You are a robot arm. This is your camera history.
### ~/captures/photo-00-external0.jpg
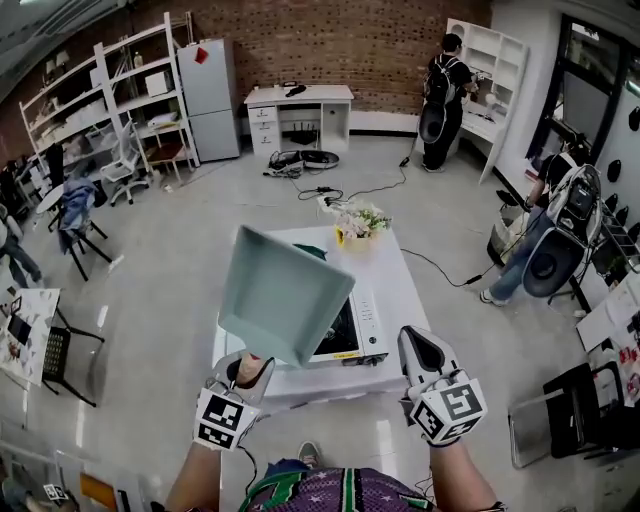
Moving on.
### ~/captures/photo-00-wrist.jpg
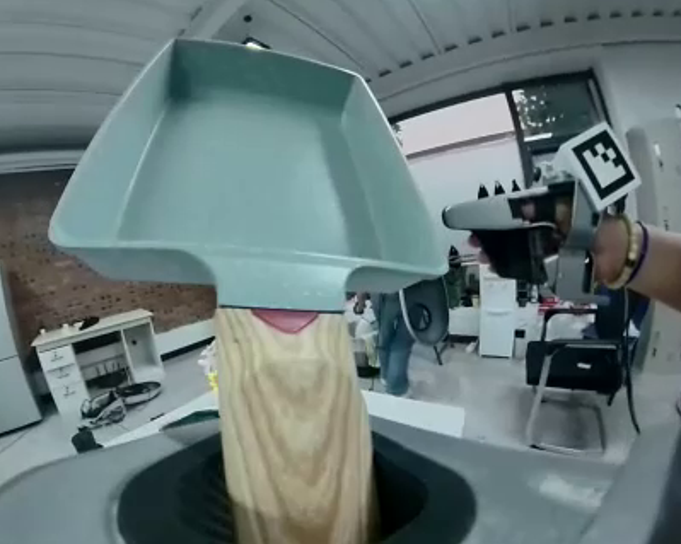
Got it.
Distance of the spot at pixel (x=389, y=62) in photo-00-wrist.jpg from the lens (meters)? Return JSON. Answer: {"value_m": 2.27}
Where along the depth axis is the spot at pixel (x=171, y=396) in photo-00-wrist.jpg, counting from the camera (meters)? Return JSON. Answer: {"value_m": 1.92}
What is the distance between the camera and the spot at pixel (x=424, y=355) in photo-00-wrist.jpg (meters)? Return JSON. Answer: {"value_m": 2.45}
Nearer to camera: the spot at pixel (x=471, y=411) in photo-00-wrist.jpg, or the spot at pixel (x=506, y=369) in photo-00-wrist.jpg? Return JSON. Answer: {"value": "spot at pixel (x=471, y=411) in photo-00-wrist.jpg"}
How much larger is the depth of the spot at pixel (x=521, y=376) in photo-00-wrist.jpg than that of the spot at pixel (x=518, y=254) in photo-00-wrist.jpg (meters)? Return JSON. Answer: {"value_m": 1.55}
